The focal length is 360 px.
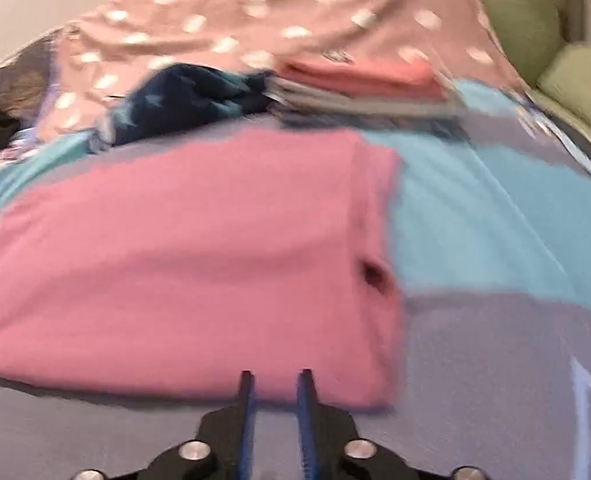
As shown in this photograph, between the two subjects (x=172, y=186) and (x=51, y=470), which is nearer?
(x=51, y=470)

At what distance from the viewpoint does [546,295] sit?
0.615 ft

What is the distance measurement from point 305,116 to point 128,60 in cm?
93.4

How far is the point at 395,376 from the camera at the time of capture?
15.4 cm

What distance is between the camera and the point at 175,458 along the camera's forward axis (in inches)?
2.58

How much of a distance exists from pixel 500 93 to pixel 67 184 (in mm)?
778

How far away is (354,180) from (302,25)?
2.827 feet

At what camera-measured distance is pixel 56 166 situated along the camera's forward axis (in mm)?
665

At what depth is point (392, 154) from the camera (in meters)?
0.300

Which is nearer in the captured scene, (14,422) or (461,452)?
(461,452)

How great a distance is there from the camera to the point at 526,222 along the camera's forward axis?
0.252 m

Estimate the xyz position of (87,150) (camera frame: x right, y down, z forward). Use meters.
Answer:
(-0.424, -0.201, 0.639)

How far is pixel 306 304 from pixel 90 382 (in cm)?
12.9

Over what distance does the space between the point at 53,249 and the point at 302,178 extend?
234mm

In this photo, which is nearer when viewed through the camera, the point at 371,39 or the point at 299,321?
the point at 299,321

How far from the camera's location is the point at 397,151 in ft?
1.099

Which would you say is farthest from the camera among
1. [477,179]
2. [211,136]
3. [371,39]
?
[371,39]

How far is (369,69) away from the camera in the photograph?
14.68 inches

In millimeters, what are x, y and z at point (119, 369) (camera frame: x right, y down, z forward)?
(-96, 68, 167)

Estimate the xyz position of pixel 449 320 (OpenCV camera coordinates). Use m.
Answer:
(0.083, 0.041, 0.176)

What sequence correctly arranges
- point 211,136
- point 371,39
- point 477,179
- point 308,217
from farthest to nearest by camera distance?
point 371,39, point 211,136, point 477,179, point 308,217

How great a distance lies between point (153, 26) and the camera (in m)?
0.978

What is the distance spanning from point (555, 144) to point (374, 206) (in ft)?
1.383
